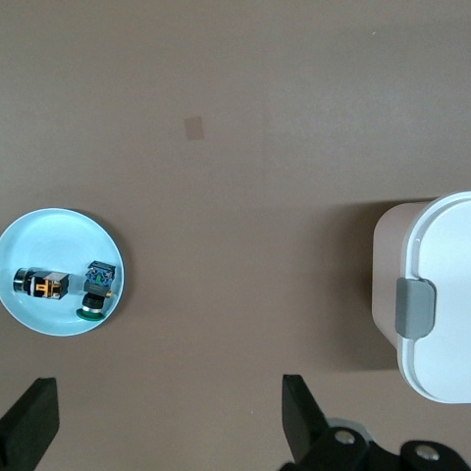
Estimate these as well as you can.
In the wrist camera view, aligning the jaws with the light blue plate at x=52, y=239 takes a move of 19.4 centimetres left and 2.9 centimetres up.
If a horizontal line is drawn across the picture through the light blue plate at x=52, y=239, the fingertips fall below it.
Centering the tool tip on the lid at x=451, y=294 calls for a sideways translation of 27.7 centimetres right.
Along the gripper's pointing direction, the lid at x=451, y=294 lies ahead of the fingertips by 22.9 centimetres.
